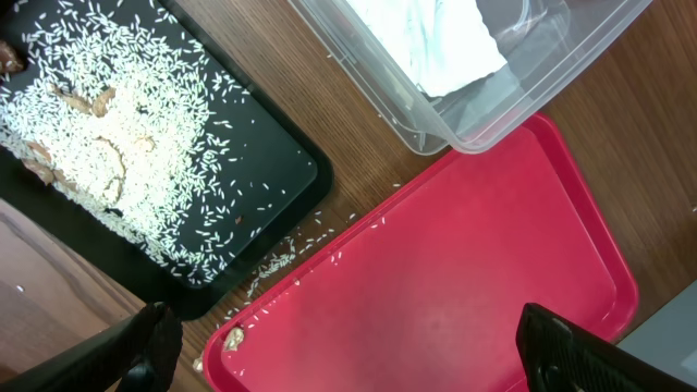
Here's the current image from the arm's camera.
<question>Work out how far the white napkin at (436, 38) is from the camera's viewpoint. Use cm. Return JSON.</question>
<answer>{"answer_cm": 29.6}</answer>
<question>How far does the white napkin at (436, 38) sit from the red tray at (468, 273), in cm? Return JSON.</question>
<answer>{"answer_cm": 23.3}</answer>
<question>What's the range from the camera to the small scrap at (231, 338), in cm? Return JSON.</question>
<answer>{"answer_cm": 34.2}</answer>
<question>How far off is the surface at (451, 271) from whoever took this picture, in cm? Return JSON.</question>
<answer>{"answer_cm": 36.6}</answer>
<question>What is the true 3D distance from the small scrap at (231, 338) to the surface at (620, 201), in cm? Return JSON.</question>
<answer>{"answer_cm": 43.3}</answer>
<question>What is the direct line distance between the surface at (616, 369) and the surface at (451, 271), in cm? Return JSON.</question>
<answer>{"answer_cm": 31.5}</answer>
